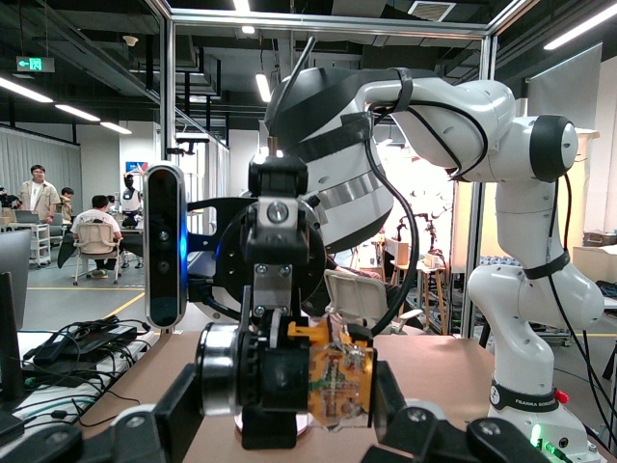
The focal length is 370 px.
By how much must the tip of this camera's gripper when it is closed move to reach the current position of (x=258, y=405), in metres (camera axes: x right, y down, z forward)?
(-0.010, 0.003, -0.022)

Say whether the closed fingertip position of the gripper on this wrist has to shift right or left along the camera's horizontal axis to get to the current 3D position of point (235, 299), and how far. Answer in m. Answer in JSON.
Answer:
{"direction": "left", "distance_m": 0.039}

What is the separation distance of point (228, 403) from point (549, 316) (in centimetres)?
75.7

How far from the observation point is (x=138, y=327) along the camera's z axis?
54.94 inches

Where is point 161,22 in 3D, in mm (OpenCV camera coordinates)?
(-513, -727, 1264)

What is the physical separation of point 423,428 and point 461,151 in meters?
0.491

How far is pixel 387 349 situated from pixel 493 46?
3.719 ft

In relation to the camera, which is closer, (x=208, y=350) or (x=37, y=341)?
(x=208, y=350)

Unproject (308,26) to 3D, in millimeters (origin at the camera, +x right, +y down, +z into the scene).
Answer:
(-10, -748, 1328)

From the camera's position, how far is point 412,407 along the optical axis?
11.6 centimetres

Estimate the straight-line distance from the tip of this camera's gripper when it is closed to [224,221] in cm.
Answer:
11.5

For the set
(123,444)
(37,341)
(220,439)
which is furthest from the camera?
(37,341)

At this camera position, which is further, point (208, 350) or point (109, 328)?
point (109, 328)

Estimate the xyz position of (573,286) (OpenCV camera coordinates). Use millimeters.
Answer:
(477, 94, 675)

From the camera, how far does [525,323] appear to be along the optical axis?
0.780 m

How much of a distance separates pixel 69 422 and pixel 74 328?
466mm

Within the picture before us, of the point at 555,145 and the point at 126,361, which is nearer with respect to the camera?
the point at 555,145

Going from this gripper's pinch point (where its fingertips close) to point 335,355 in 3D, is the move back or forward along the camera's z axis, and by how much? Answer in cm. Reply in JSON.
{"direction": "back", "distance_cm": 2.6}

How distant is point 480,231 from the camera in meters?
1.348

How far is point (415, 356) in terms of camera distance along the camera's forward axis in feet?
4.274

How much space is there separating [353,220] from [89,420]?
2.864 ft

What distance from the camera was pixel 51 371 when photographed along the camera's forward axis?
3.414ft

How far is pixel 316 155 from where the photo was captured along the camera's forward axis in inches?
14.14

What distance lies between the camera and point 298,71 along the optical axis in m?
0.361

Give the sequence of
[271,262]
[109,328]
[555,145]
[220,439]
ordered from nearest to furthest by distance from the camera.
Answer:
[271,262] < [555,145] < [220,439] < [109,328]

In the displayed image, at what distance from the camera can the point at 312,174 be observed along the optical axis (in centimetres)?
35.6

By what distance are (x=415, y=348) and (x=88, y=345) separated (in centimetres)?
110.0
